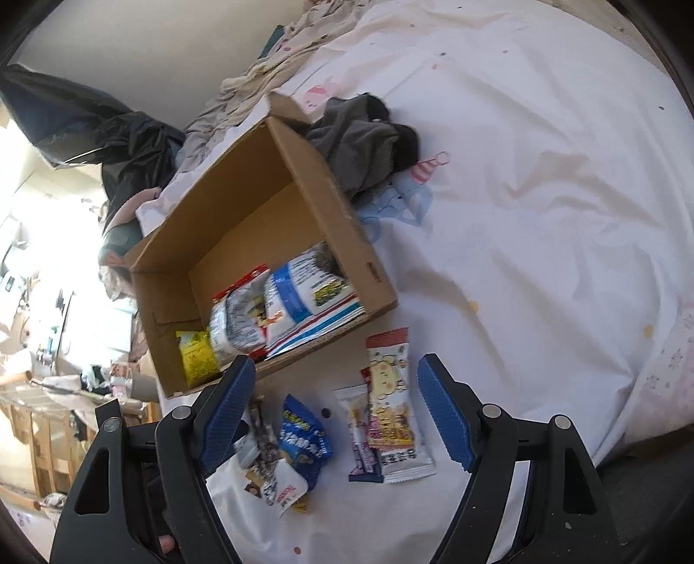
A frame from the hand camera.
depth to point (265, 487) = 19.7cm
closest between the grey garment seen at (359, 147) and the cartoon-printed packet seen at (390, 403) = The cartoon-printed packet
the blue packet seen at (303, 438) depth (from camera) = 21.3cm
